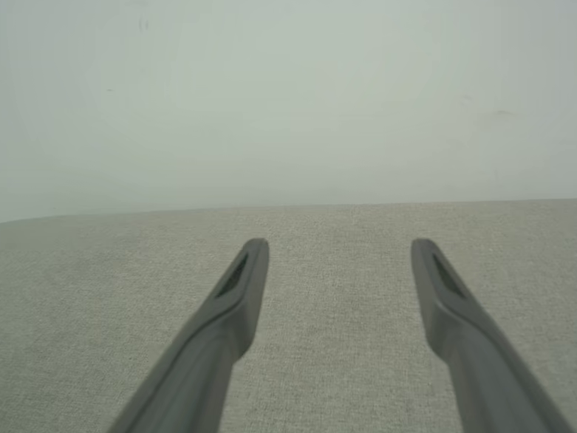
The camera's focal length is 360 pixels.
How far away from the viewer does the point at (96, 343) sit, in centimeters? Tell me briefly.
The point at (96, 343) lies at roughly 32.6 centimeters from the camera.
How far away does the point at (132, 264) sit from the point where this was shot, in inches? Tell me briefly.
The camera sees the point at (132, 264) at a depth of 16.9 inches.
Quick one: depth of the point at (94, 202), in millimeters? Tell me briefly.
From the lens, the point at (94, 202) is about 812 millimeters away.
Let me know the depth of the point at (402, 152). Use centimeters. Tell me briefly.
The distance between the lens and the point at (402, 152) is 58.2 centimeters.
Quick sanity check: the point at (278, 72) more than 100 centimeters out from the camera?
No.
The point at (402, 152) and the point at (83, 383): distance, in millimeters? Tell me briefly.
The point at (83, 383) lies at a distance from the point at (402, 152) of about 510 millimeters.
